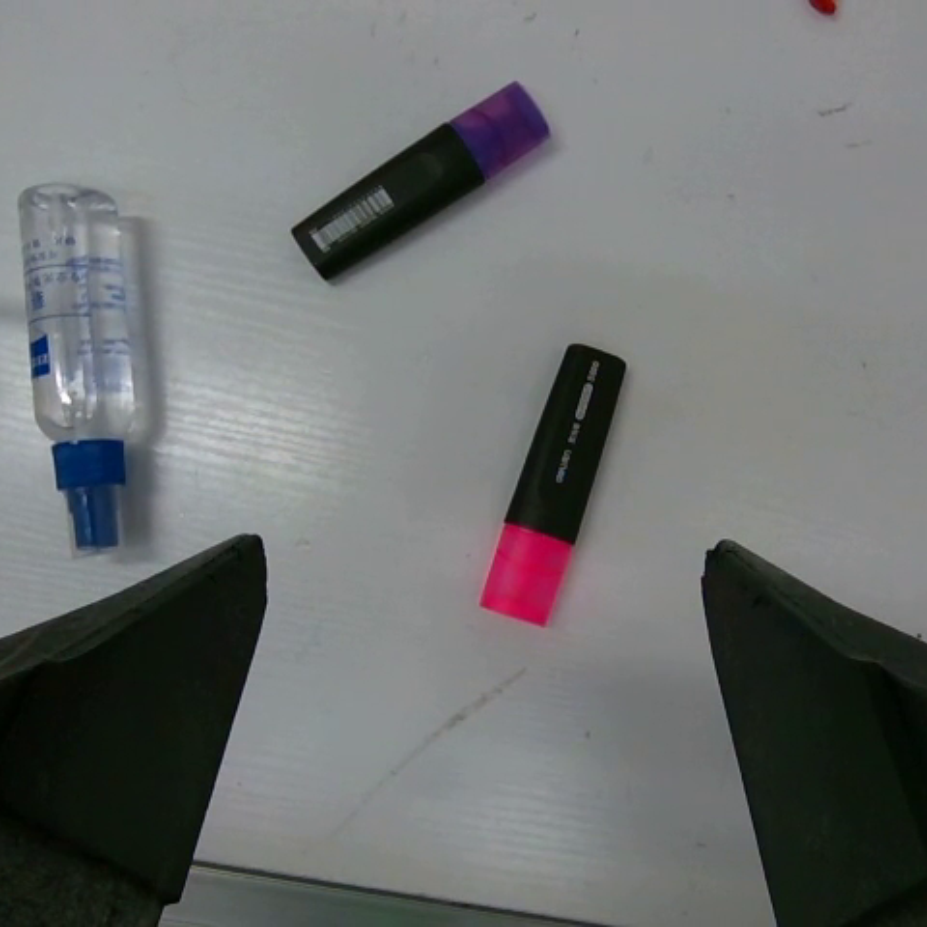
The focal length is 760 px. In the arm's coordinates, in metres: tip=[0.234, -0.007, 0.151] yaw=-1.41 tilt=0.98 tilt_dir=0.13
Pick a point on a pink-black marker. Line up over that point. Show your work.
Pink-black marker: pixel (543, 520)
Where the gripper would land: (479, 548)
Gap right in the picture ≈ 0.023 m
Gap up in the picture ≈ 0.010 m
Picture right, in the arm's axes = (cos(yaw), sin(yaw)) = (cos(-1.41), sin(-1.41)) = (0.160, -0.987)
Picture up, in the arm's axes = (-sin(yaw), cos(yaw)) = (0.987, 0.160)
Move = gap right × picture right + gap up × picture up = 0.023 × (0.160, -0.987) + 0.010 × (0.987, 0.160) = (0.014, -0.021) m
Goal = tip + move = (0.234, -0.007) + (0.014, -0.021) = (0.248, -0.028) m
Length of the move = √(0.014² + (-0.021)²) = 0.025 m
Lined up before moving (within 0.02 m)? 0.025 ≥ 0.02, so no
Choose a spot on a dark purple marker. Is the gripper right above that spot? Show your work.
Dark purple marker: pixel (441, 168)
Where the gripper would land: (479, 548)
Gap right in the picture ≈ -0.017 m
Gap up in the picture ≈ 0.140 m
Picture right, in the arm's axes = (cos(yaw), sin(yaw)) = (cos(-1.41), sin(-1.41)) = (0.160, -0.987)
Picture up, in the arm's axes = (-sin(yaw), cos(yaw)) = (0.987, 0.160)
Move = gap right × picture right + gap up × picture up = -0.017 × (0.160, -0.987) + 0.140 × (0.987, 0.160) = (0.135, 0.039) m
Goal = tip + move = (0.234, -0.007) + (0.135, 0.039) = (0.369, 0.032) m
Length of the move = √(0.135² + 0.039²) = 0.141 m
Lined up (within 0.02 m)? 0.141 ≥ 0.02, so no
